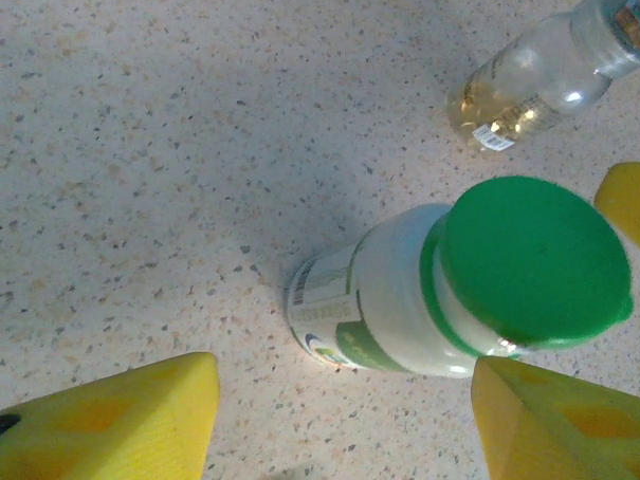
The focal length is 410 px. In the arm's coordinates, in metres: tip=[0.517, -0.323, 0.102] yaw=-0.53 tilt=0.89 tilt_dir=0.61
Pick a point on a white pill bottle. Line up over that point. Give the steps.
White pill bottle: at (381, 311)
Where the gripper would land: (248, 368)
Error right in the picture ~ 0.015 m
Error up in the picture ~ 0.017 m
Picture right, in the arm's axes = (cos(yaw), sin(yaw)) = (cos(-0.53), sin(-0.53)) = (0.863, -0.506)
Picture up, in the arm's axes = (-sin(yaw), cos(yaw)) = (0.506, 0.863)
Move = error right * picture right + error up * picture up = 0.015 * (0.863, -0.506) + 0.017 * (0.506, 0.863) = (0.022, 0.007) m
New position = tip + move = (0.517, -0.323) + (0.022, 0.007) = (0.539, -0.316) m
Distance to move = sqrt(0.022**2 + 0.007**2) = 0.023 m
Lined up before the move (within 0.02 m)? 0.023 >= 0.02, so no
